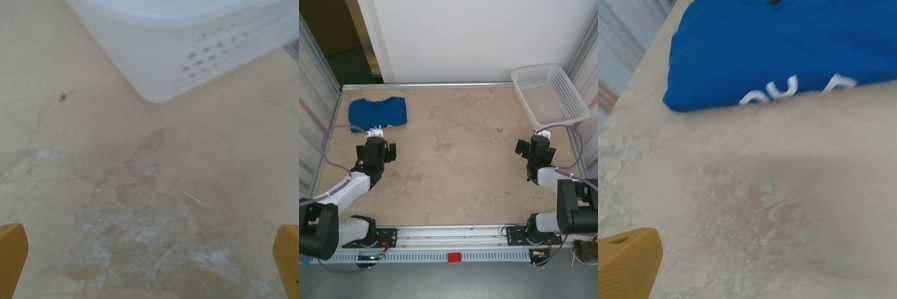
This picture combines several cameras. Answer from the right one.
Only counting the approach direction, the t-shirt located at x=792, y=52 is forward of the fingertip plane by 18 cm.
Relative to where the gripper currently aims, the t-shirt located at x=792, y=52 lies 1 cm right and 5 cm up.
